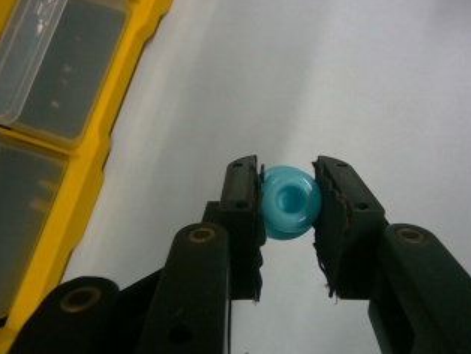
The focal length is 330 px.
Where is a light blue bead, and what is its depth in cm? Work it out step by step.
Location: (293, 200)
Endpoints: (288, 238), (294, 168)
Size in pixels = sqrt((294 - 288)^2 + (238 - 168)^2) = 70 px
True size ≈ 2.1 cm
Depth = focal length * true size / size in pixels = 330 * 2.1 / 70 = 9.9 cm
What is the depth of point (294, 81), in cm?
24.6
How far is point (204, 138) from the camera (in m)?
0.245
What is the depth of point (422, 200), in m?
0.225
